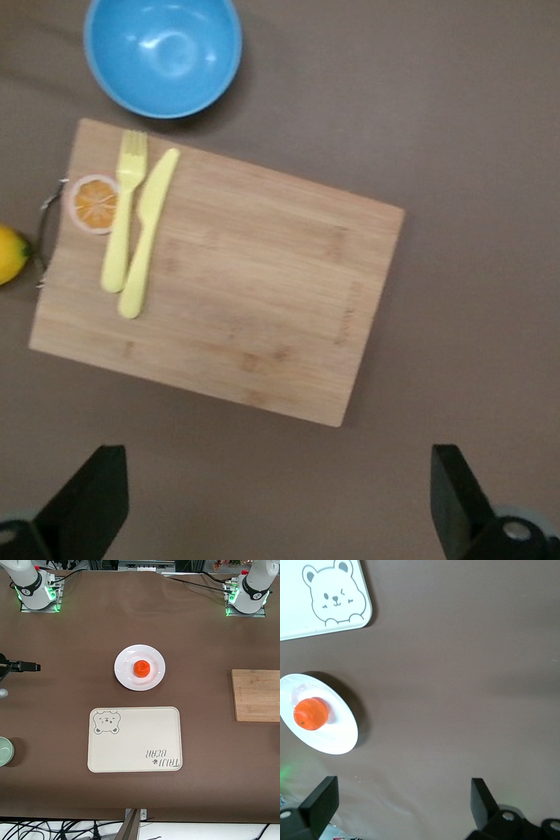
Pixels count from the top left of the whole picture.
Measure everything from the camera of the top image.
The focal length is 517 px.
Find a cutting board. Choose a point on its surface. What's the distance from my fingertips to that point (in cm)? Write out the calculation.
Where the fingertips would meet: pixel (280, 455), depth: about 16.4 cm
Cutting board: pixel (216, 269), depth: about 51.4 cm
Forward = object depth - fingertip depth = 51.4 - 16.4 = 35.0 cm
Right of the fingertips: about -8.6 cm
Down from the fingertips: about -5.4 cm
Total distance = sqrt(forward^2 + right^2 + down^2) = sqrt(35.0^2 + (-8.6)^2 + (-5.4)^2) = 36.4 cm
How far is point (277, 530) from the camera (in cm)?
56.0
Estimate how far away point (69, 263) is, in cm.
50.7
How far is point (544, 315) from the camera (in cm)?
54.6
